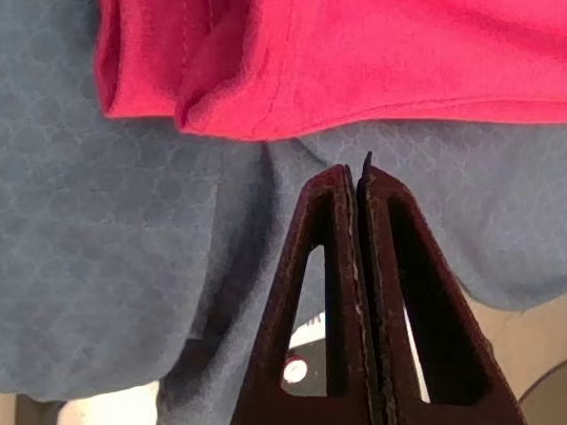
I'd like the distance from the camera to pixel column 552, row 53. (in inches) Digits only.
7.9
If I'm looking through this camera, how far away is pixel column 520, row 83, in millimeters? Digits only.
191
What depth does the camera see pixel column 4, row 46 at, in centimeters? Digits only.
15.3
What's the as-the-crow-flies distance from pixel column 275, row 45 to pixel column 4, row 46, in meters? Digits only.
0.062
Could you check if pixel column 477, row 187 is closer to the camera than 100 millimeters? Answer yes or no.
no
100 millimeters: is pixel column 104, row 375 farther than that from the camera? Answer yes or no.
yes
